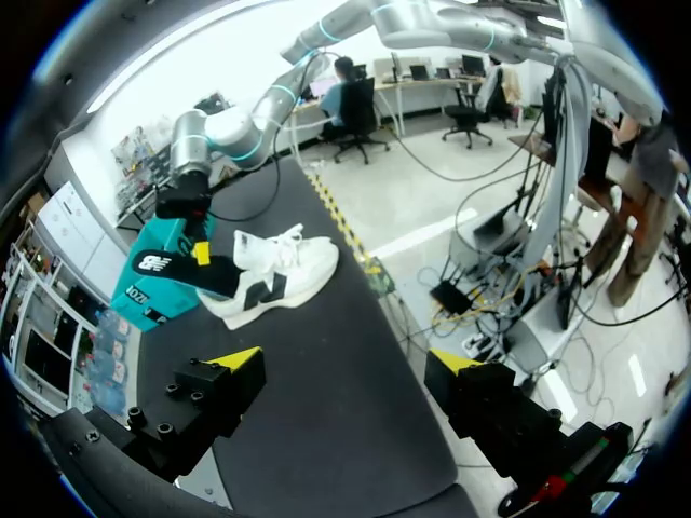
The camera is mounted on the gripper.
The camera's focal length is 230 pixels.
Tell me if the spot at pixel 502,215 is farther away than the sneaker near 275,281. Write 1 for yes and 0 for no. 1
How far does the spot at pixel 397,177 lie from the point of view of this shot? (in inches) 80.1 in.
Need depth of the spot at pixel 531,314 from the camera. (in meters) 0.659 m.
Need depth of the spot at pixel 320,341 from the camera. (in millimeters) 375 mm.
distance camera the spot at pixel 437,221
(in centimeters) 155.7 cm.
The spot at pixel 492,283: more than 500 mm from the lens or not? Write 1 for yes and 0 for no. 1
